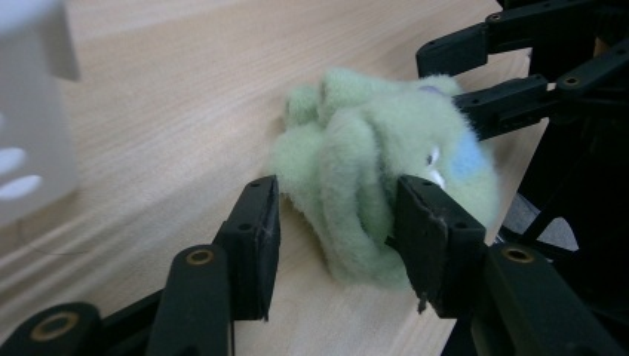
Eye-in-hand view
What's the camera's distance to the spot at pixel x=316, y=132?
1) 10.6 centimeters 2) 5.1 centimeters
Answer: 1
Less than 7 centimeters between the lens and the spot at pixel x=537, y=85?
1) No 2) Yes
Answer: 1
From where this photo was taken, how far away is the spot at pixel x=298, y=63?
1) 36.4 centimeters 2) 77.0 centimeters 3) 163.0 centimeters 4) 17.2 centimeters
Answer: 4
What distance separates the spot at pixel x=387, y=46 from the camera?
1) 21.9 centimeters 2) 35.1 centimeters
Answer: 1
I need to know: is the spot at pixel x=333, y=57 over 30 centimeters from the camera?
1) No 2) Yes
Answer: 1
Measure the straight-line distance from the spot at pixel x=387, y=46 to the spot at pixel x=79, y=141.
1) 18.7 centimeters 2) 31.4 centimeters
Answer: 1
